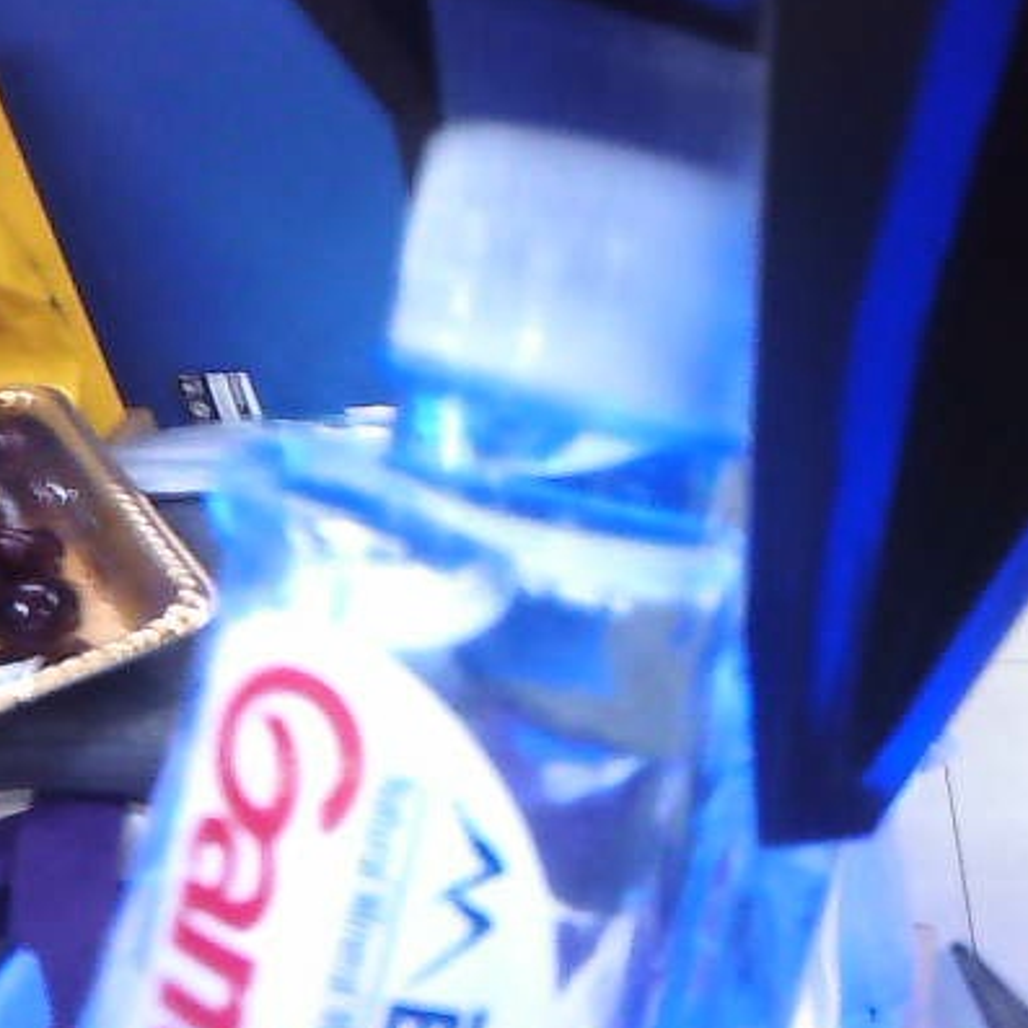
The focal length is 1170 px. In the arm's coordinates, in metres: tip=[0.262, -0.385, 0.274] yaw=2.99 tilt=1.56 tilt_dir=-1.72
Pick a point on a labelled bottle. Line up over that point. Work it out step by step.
Labelled bottle: pixel (444, 801)
Going straight down, the gripper lands at: (479, 960)
Error right in the picture ≈ 0.008 m, after correcting for the viewing angle (in raw pixels, the point is left of the landing spot)
Error up in the picture ≈ -0.011 m, after correcting for the viewing angle (in raw pixels, the point is above the landing spot)
Picture right, in the arm's axes = (cos(yaw), sin(yaw)) = (cos(2.99), sin(2.99)) = (-0.989, 0.151)
Picture up, in the arm's axes = (-sin(yaw), cos(yaw)) = (-0.151, -0.989)
Move = error right × picture right + error up × picture up = 0.008 × (-0.989, 0.151) + (-0.011) × (-0.151, -0.989) = (-0.006, 0.012) m
New position = tip + move = (0.262, -0.385) + (-0.006, 0.012) = (0.256, -0.373) m
Length of the move = √((-0.006)² + 0.012²) = 0.013 m
Lined up already (within 0.02 m)? 0.013 < 0.02, so yes
